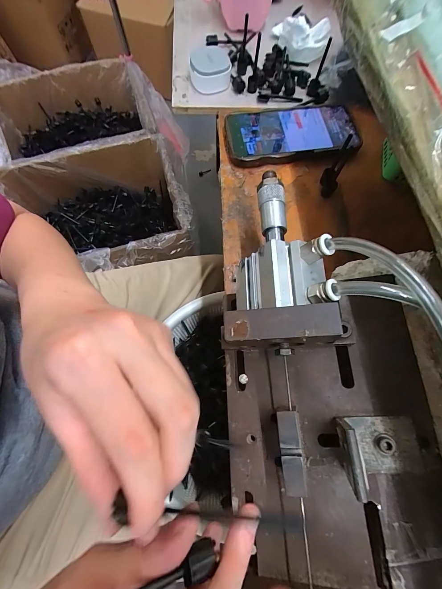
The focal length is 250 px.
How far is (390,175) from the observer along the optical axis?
308 mm

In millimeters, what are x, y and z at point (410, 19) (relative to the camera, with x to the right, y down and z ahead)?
(134, -195, 180)

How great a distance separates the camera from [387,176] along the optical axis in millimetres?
309

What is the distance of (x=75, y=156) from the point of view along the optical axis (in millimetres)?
652

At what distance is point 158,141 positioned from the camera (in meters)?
0.674

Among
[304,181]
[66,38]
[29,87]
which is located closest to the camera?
[304,181]

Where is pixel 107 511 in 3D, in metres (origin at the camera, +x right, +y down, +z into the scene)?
(-0.051, 0.097, 0.113)

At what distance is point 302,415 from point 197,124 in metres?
1.177

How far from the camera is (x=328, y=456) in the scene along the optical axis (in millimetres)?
187

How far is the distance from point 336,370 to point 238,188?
229 millimetres

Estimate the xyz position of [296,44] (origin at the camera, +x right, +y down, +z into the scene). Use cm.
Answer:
(10.4, -34.6, 35.1)

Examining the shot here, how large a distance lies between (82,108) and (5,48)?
2.762 ft

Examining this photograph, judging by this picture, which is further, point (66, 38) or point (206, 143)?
point (66, 38)

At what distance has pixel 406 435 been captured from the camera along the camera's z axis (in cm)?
17.3

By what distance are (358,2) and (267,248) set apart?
0.221 metres

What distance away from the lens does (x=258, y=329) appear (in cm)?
15.9

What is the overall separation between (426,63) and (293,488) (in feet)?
0.960

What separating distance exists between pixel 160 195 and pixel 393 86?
75.5 cm

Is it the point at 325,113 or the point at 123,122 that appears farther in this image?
the point at 123,122

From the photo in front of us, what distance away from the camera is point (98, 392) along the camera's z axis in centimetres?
9.7

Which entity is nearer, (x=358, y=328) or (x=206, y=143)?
(x=358, y=328)

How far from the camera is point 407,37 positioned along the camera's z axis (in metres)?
0.179

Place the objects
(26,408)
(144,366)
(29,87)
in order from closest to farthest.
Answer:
(144,366) → (26,408) → (29,87)
